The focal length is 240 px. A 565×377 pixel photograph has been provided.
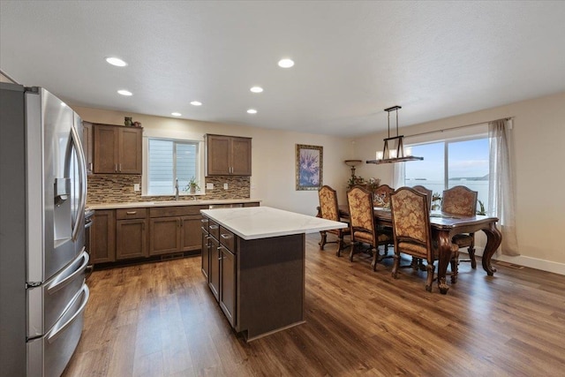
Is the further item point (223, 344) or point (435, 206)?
point (435, 206)

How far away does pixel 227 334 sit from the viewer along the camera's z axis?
1996 mm

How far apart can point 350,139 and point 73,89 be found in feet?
19.2

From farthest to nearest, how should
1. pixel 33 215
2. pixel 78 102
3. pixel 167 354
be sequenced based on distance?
pixel 78 102 > pixel 167 354 > pixel 33 215

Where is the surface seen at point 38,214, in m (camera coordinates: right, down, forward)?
(-1.28, 0.14, 1.28)

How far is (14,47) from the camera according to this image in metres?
2.17

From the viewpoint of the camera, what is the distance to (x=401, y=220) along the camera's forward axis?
3096 mm

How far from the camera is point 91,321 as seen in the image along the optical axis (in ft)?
7.11

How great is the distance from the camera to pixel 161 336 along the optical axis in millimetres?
1969

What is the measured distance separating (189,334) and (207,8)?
247 cm

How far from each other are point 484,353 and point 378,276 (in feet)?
4.85

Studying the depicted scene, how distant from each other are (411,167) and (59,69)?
19.8 ft

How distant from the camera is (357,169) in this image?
6648 millimetres

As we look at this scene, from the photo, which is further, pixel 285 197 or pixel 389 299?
pixel 285 197

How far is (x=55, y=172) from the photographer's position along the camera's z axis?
55.1 inches

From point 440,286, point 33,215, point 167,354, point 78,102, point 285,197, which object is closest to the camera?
point 33,215

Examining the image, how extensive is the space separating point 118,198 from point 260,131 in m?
3.03

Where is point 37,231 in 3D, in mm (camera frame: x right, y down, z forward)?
(-1280, 226, 1274)

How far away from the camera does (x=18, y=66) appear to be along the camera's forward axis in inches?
99.3

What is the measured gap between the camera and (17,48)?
2182mm

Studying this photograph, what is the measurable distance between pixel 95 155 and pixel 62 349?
314 centimetres

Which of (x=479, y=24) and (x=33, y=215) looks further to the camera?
(x=479, y=24)

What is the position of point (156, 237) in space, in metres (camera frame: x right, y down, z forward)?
(-2.00, 0.77, 3.88)
